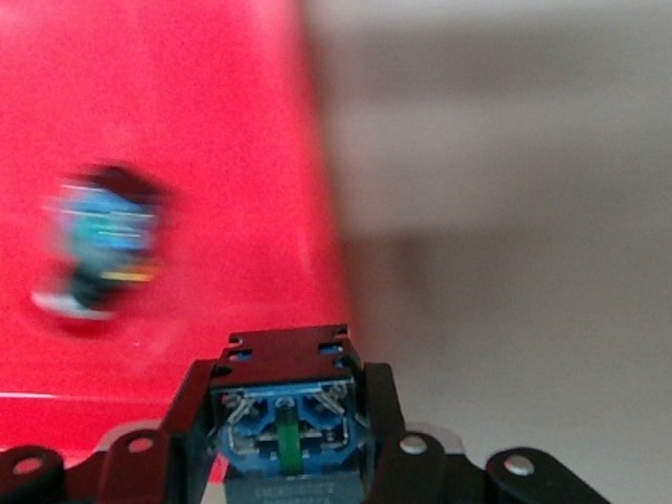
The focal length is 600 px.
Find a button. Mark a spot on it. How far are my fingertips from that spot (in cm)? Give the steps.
Where the fingertips would meet: pixel (290, 395), depth ≈ 16.4 cm
Button: pixel (99, 240), depth ≈ 27.3 cm
Forward = object depth - fingertip depth = 27.3 - 16.4 = 10.9 cm
Right of the fingertips ≈ -9.4 cm
Down from the fingertips ≈ -3.0 cm
Total distance = √(forward² + right² + down²) = √(10.9² + (-9.4)² + (-3.0)²) = 14.7 cm
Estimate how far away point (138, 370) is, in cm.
31.7
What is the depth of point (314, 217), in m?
0.259
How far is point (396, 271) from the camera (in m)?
0.264
